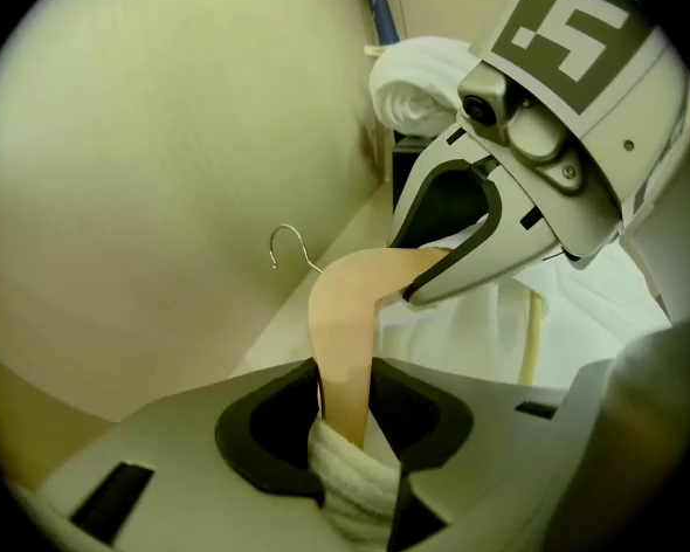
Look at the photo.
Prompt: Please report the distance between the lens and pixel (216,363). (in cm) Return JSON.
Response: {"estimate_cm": 21.2}

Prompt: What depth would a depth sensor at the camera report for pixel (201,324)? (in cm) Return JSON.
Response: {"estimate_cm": 18.6}

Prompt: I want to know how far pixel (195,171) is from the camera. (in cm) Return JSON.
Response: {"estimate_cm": 13.4}

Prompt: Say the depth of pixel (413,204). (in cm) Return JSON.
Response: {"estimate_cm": 10.6}

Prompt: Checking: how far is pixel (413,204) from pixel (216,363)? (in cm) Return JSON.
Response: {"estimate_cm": 31.2}

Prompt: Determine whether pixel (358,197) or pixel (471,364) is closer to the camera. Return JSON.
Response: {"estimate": "pixel (471,364)"}

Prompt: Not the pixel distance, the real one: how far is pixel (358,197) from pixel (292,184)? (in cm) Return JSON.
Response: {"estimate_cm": 23.6}

